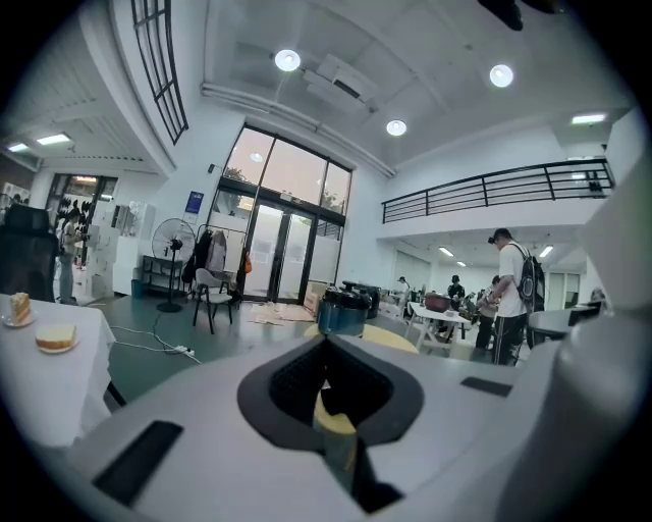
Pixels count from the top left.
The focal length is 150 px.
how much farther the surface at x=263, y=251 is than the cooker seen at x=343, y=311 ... 2.84 meters
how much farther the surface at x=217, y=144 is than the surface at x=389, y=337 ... 1.74 meters
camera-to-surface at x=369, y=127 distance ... 3.53 meters
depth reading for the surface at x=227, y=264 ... 3.03 meters
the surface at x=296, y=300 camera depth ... 3.99 meters
